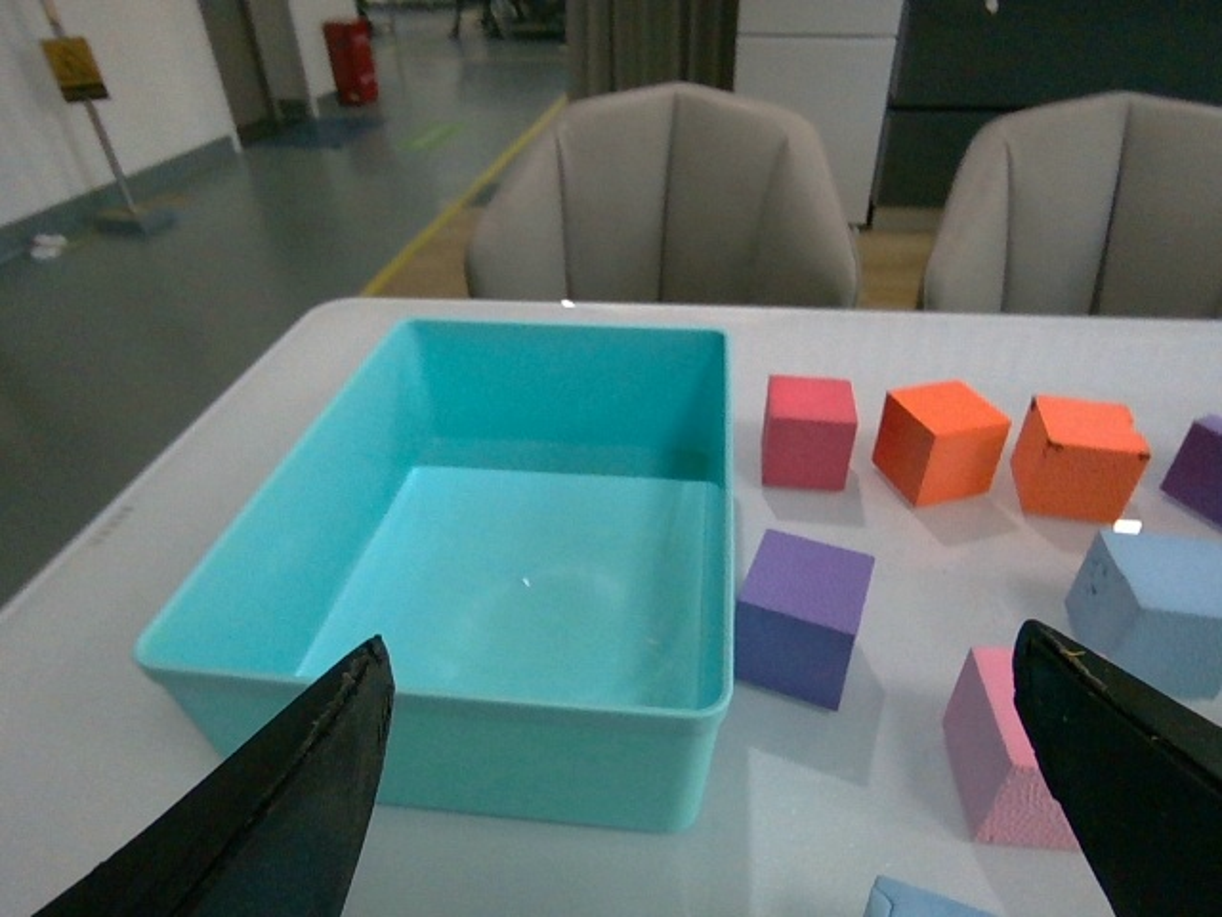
After swapping the orange block near (1079, 459) with the pink block near (808, 411), is the orange block near (1079, 459) on the right or left side of the pink block near (808, 411), as seen by the camera?

left

Would the orange block near (1079, 459) be in the half of this photo touching the neighbouring image if the neighbour went on the left?

no

